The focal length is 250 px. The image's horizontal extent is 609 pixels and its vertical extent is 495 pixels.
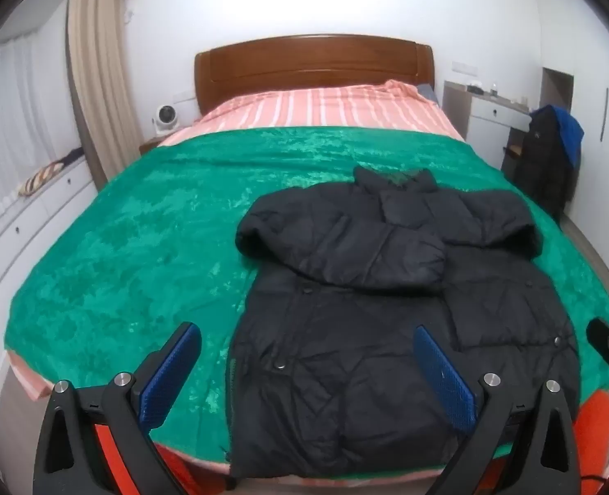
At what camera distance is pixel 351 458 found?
191 millimetres

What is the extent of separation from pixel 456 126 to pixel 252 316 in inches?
80.73

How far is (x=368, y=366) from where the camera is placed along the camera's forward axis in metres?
0.25

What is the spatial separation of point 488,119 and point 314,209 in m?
1.79

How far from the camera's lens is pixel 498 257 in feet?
1.21

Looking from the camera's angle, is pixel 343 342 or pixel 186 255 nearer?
pixel 343 342

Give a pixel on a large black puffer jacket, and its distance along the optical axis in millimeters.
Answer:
(374, 309), 317 millimeters

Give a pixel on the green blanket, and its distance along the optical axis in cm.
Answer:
(144,244), 50.0 cm

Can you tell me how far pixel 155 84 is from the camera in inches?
65.95

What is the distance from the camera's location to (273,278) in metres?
0.38

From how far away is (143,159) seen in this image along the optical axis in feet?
3.58

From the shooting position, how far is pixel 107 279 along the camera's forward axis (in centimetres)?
41.6

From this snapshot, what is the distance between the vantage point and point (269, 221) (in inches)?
17.02

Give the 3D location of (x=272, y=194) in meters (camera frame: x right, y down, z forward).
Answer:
(-0.065, -0.108, 0.505)

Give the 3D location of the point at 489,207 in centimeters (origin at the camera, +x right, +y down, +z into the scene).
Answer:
(38.4, -8.5, 42.1)

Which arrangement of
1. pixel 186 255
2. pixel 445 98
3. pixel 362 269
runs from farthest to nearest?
pixel 445 98 → pixel 186 255 → pixel 362 269

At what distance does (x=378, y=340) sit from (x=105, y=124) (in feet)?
7.94

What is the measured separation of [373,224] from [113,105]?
239.7 centimetres

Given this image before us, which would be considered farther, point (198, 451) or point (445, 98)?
point (445, 98)
